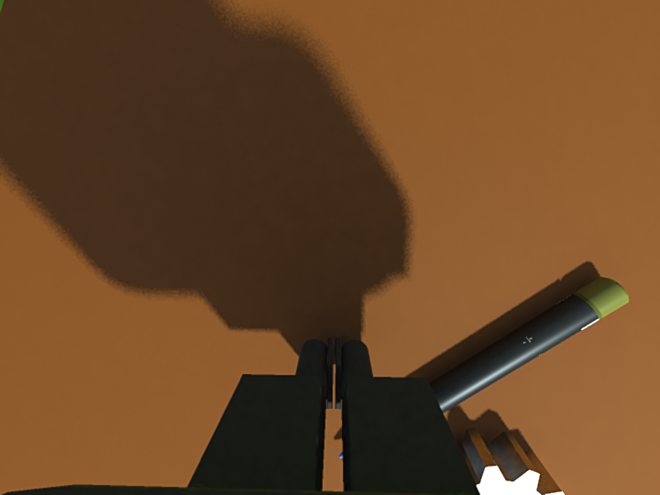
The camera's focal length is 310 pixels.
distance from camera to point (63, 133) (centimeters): 9.5
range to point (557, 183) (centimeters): 9.1
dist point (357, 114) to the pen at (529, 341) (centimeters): 8.5
